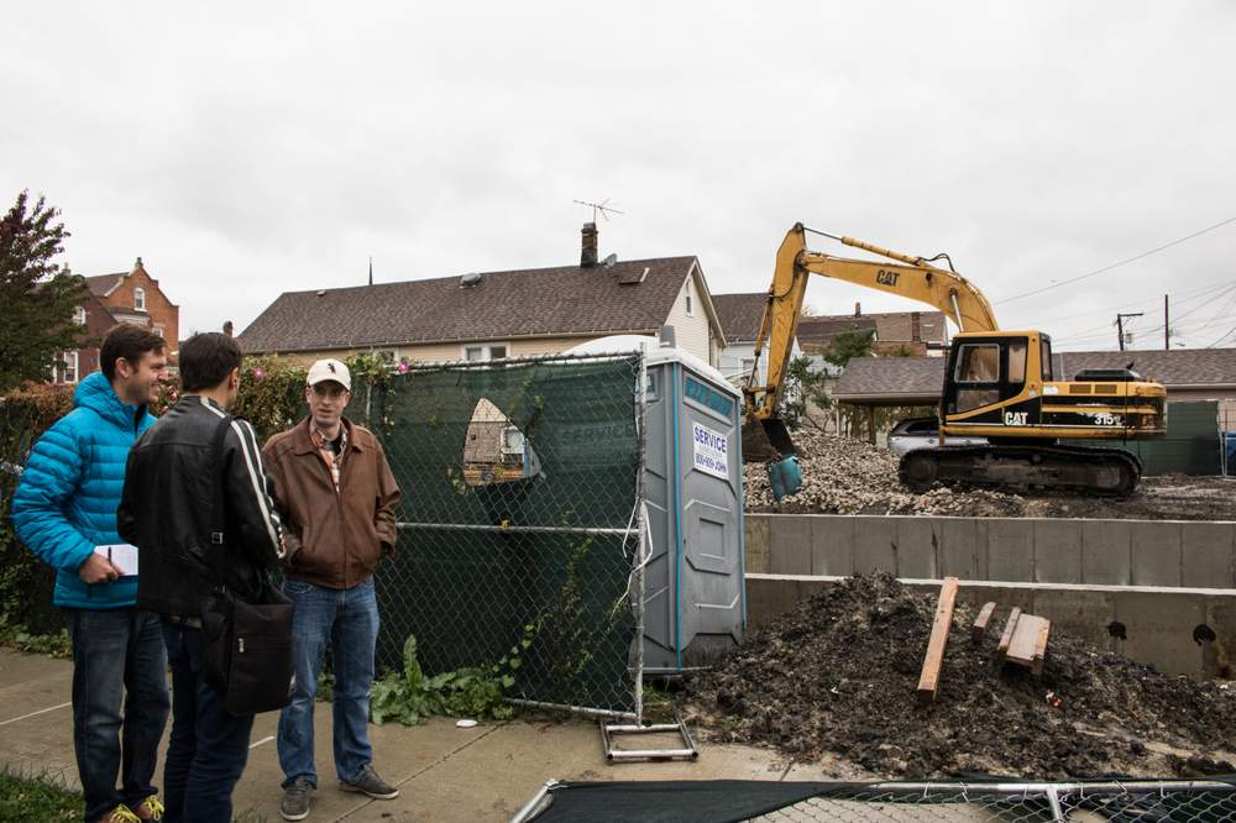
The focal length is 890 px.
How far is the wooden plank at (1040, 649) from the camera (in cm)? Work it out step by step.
Edge pixels: (1045, 618), (1036, 674)
Real size ~ 32.4 cm
Size in pixels = sqrt((1045 - 1036)**2 + (674 - 618)**2) = 57 px
Depth = focal length * real size / size in pixels = 890 * 32.4 / 57 = 505.9 cm
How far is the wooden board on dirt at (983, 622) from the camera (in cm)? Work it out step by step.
Edge pixels: (989, 602), (975, 641)
Real size ~ 26.0 cm
Size in pixels = sqrt((989 - 975)**2 + (641 - 602)**2) = 41 px
Depth = focal length * real size / size in pixels = 890 * 26.0 / 41 = 564.4 cm
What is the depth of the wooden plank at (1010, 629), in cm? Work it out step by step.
Edge pixels: (1021, 611), (1003, 656)
Real size ~ 30.1 cm
Size in pixels = sqrt((1021 - 1003)**2 + (656 - 611)**2) = 48 px
Depth = focal length * real size / size in pixels = 890 * 30.1 / 48 = 558.1 cm
